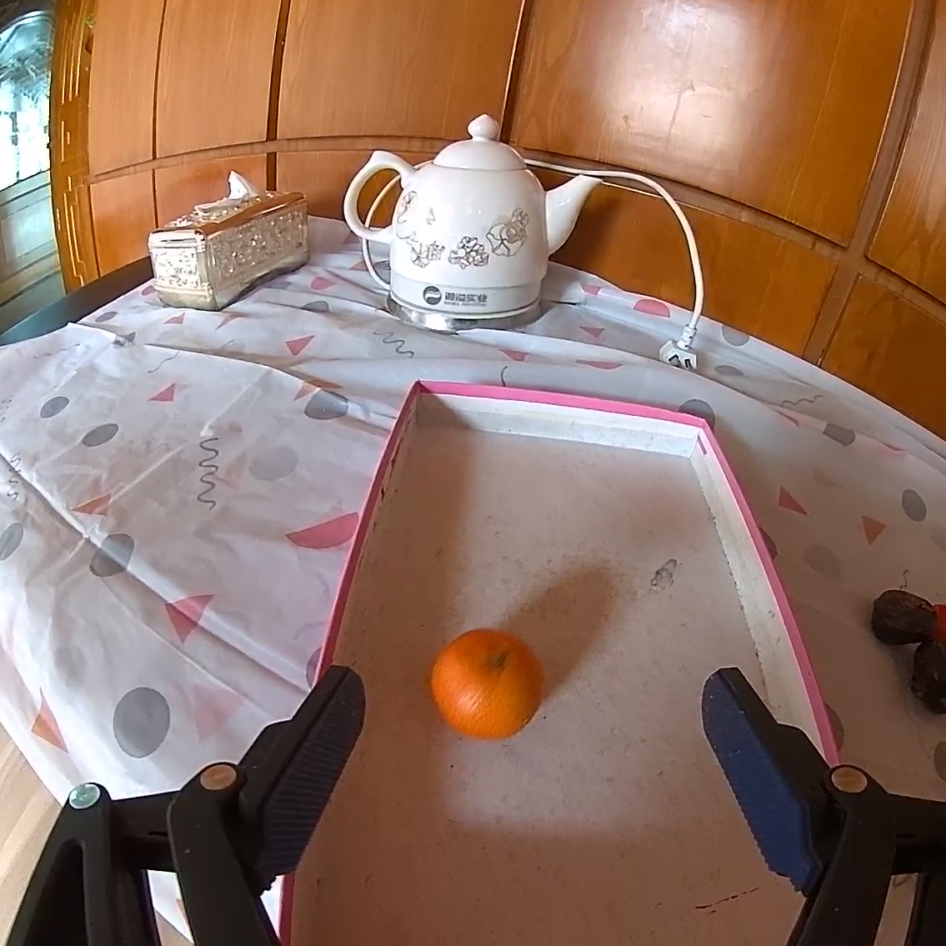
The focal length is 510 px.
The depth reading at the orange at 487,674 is 0.160 meters.
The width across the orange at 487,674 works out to 0.037 meters.
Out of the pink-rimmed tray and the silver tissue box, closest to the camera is the pink-rimmed tray.
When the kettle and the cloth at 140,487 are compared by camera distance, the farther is the kettle.
